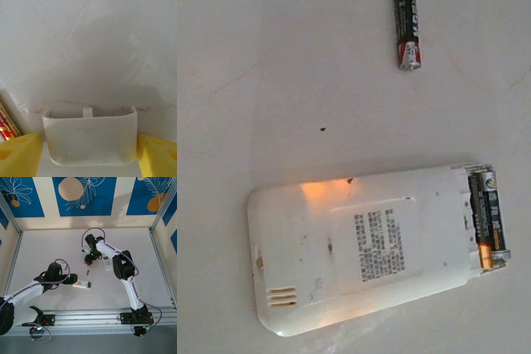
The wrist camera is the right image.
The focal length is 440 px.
the remote at (367,245) ahead of fingertips along the gripper's pointing direction:
6.2 cm.
approach-axis distance from fingertips to the loose battery at (406,25):
14.0 cm.
the loose battery at (406,25) vertical alignment error from the gripper's centerline, hand camera:
Up 2.3 cm.
the loose battery at (406,25) left-right relation to gripper:
Right.
